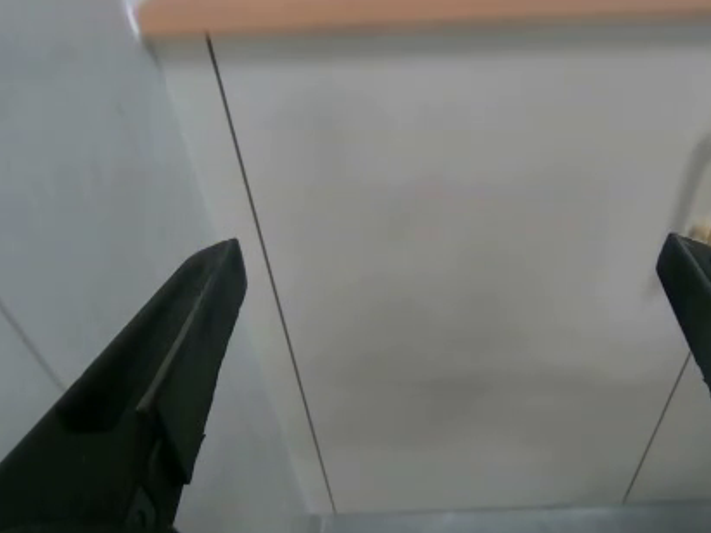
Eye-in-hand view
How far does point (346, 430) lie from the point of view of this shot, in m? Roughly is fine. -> 0.64 m.
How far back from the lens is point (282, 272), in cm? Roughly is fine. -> 49 cm.
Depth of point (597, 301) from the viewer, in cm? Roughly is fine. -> 49 cm.
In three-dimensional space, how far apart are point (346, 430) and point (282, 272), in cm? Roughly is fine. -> 24 cm.
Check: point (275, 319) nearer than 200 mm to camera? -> No.
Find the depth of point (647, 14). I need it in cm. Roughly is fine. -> 32 cm.
